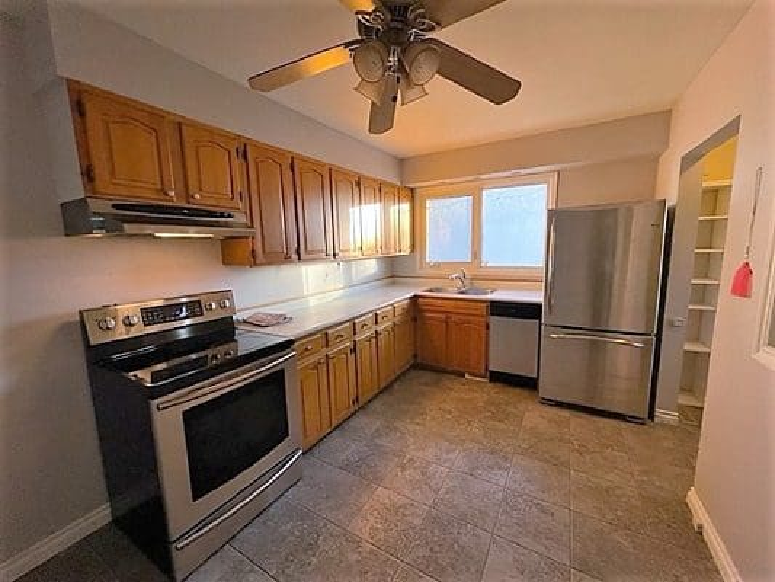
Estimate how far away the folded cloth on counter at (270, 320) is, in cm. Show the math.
Edge pixels: (241, 319), (292, 319)
Physical size ≈ 37.1 cm
Apparent size = 292 − 241 = 51 px
Focal length ≈ 350 px
Depth = focal length × physical size ÷ apparent size = 350 × 37.1 ÷ 51 = 254.6 cm
